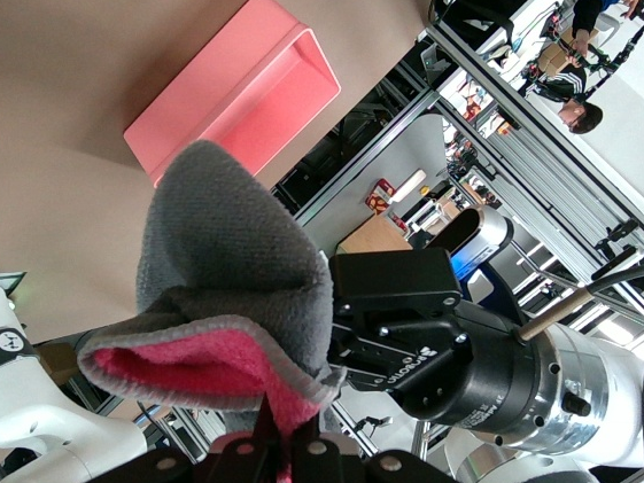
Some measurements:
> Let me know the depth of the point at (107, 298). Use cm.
108.7
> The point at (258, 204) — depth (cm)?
13.5
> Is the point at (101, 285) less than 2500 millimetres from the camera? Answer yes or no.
yes
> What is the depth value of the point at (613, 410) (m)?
0.273
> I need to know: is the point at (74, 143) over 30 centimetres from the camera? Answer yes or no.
yes
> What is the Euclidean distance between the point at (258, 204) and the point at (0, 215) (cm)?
66.1
